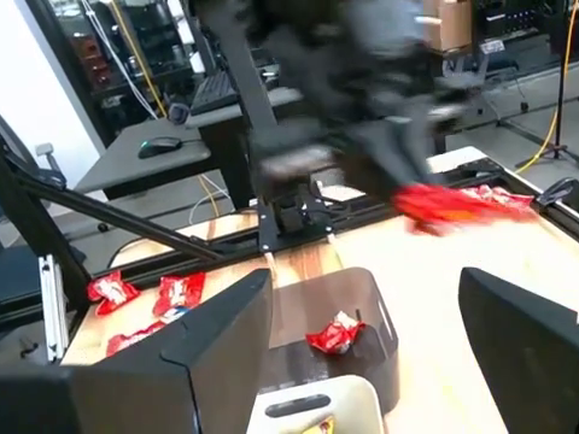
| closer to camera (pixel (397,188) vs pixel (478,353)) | pixel (478,353) |
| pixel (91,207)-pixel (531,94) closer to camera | pixel (91,207) |
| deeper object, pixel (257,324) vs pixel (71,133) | pixel (71,133) |
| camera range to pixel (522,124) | 2.799 m |
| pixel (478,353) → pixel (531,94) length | 3.880 m |
